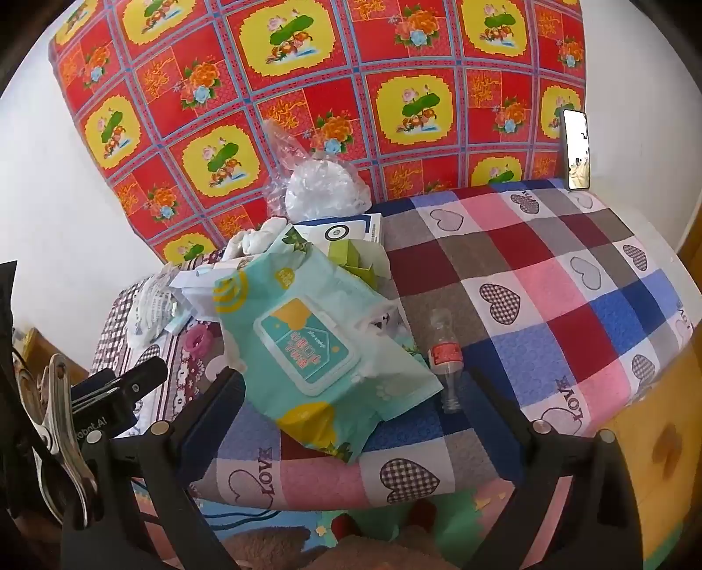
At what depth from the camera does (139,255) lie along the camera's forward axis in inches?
16.47

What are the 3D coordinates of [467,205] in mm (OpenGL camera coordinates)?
(176, 134, -371)

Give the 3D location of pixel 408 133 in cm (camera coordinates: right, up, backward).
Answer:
(8.2, 23.1, -33.7)

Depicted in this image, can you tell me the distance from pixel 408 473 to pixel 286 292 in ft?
0.655

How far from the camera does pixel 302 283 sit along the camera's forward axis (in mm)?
262

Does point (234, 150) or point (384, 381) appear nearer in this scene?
point (384, 381)

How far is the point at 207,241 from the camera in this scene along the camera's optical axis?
432 mm

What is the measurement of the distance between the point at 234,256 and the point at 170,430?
31.0cm

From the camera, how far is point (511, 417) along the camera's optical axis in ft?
0.223

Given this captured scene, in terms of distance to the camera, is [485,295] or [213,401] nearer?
[213,401]

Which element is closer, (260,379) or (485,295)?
(260,379)

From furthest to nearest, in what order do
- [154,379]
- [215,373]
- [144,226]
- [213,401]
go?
[144,226] > [215,373] > [154,379] > [213,401]

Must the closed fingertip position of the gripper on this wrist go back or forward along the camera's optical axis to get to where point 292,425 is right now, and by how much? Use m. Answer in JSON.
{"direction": "forward", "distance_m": 0.055}

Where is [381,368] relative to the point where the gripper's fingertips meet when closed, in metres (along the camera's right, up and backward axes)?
(0.021, -0.019, -0.066)

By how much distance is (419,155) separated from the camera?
36.5cm

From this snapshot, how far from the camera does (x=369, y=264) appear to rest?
0.302 m

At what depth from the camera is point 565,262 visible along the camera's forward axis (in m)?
0.268

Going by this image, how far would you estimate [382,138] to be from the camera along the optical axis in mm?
340

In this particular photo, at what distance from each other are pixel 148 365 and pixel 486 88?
499mm

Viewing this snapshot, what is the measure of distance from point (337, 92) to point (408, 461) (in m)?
0.415

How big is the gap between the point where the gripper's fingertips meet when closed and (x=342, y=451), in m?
0.101

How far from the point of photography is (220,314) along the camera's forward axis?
0.224 m

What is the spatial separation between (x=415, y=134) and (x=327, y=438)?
392mm

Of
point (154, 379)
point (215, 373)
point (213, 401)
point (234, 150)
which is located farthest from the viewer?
point (234, 150)

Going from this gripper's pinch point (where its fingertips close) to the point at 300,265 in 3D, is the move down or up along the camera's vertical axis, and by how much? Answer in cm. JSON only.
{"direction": "up", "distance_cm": 6.5}

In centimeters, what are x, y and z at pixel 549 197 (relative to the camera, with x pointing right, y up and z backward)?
(33.8, 16.4, -35.0)

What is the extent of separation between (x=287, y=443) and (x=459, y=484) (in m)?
0.156
